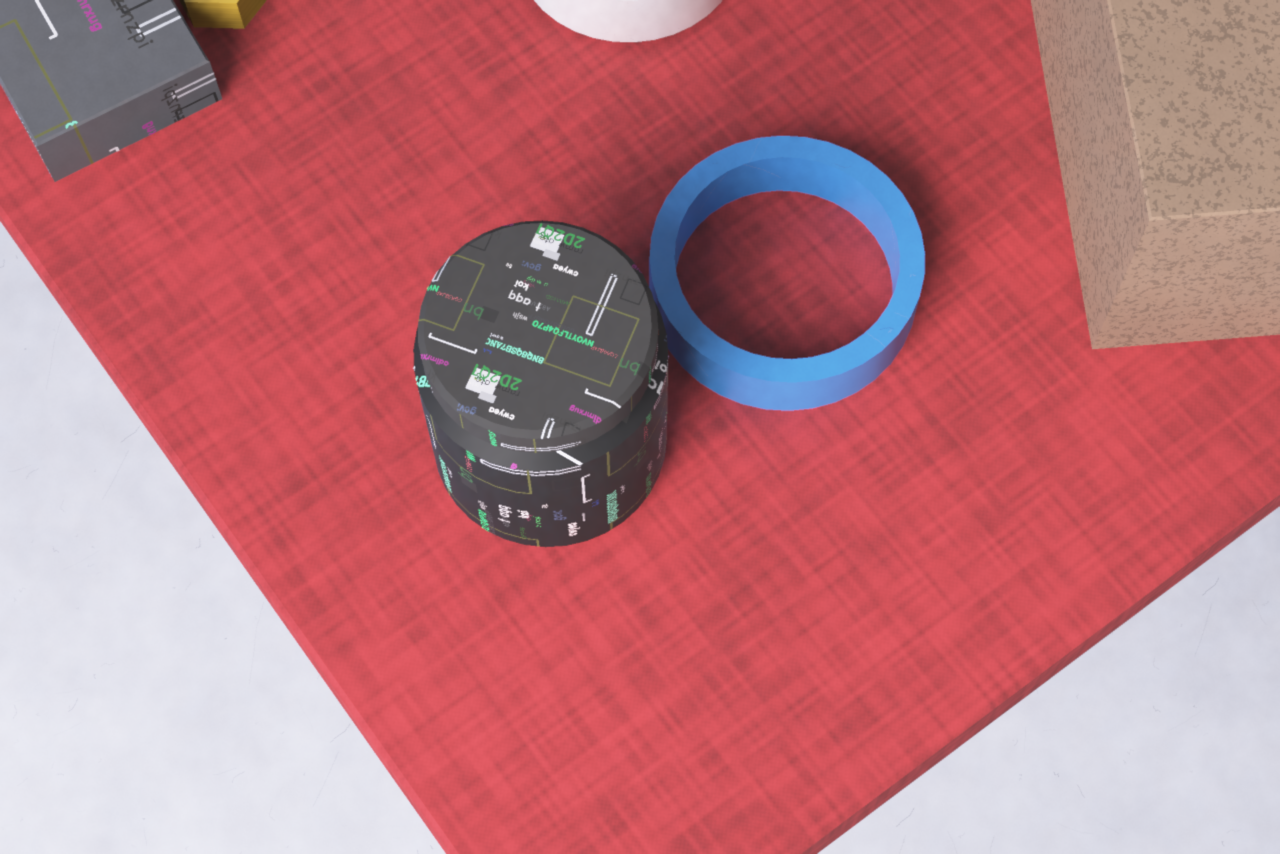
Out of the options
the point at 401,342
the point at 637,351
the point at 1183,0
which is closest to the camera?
the point at 637,351

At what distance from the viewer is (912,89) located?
80.6cm

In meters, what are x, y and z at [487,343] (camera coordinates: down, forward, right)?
(-0.025, 0.664, -0.045)

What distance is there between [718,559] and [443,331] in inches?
5.23

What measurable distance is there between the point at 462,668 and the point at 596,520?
0.213 feet

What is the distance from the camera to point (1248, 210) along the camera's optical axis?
0.68 m

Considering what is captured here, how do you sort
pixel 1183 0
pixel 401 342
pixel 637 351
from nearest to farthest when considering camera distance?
pixel 637 351, pixel 1183 0, pixel 401 342

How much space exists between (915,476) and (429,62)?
23.3 centimetres

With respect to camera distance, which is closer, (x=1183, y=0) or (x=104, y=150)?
(x=1183, y=0)

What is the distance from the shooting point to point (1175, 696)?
1607 millimetres

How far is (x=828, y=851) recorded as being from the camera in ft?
5.14

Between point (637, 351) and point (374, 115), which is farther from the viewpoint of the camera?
point (374, 115)

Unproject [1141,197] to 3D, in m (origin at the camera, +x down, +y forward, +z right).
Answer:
(-0.070, 0.685, 0.154)

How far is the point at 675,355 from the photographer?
76.4 cm

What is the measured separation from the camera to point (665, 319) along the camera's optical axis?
751 millimetres

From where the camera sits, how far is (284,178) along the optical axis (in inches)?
31.25

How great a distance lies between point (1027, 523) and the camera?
743mm

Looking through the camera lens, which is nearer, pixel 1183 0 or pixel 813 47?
pixel 1183 0

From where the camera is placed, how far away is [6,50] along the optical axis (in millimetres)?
783

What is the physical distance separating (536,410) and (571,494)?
45mm

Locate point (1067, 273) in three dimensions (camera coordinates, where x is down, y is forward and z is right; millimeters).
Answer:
(-53, 778, 149)

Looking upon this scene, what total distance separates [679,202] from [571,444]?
0.436ft

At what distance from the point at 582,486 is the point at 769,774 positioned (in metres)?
0.11
